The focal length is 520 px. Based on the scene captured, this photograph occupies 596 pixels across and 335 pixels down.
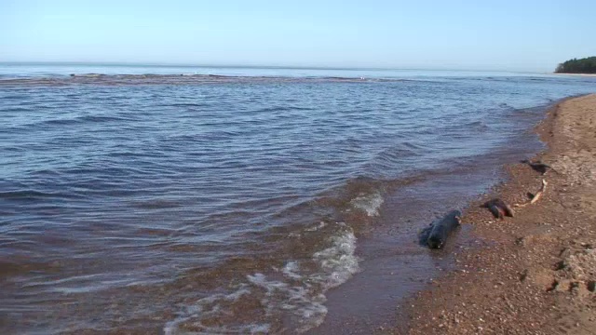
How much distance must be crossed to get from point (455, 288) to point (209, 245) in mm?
2961

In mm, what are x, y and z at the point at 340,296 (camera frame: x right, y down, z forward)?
(417, 1271, 5168)

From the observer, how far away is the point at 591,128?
17.0m

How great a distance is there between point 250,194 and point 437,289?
14.0 feet

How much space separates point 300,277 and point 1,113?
16.4 metres

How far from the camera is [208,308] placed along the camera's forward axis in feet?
15.9

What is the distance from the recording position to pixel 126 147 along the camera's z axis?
12.8m

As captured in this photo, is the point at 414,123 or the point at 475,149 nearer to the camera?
the point at 475,149

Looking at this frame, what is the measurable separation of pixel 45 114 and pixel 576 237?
17.0 metres

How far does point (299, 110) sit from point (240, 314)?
64.5 feet

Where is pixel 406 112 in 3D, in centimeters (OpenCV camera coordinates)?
(524, -268, 2533)

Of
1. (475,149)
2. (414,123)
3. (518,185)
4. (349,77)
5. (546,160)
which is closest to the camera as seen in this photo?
(518,185)

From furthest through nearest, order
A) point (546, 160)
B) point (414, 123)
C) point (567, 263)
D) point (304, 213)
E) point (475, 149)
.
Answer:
point (414, 123), point (475, 149), point (546, 160), point (304, 213), point (567, 263)

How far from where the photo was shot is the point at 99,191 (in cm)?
885

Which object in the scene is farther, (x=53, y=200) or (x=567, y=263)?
(x=53, y=200)

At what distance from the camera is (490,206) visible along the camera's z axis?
813 centimetres

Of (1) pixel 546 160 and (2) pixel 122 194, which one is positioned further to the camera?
(1) pixel 546 160

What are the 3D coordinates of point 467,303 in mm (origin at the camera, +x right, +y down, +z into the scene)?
(1592, 1285, 4941)

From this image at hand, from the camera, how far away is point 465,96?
39312mm

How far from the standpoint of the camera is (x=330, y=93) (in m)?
38.0

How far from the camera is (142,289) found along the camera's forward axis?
5.22m

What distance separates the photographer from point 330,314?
15.7 feet

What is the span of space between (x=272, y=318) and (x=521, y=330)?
7.00ft
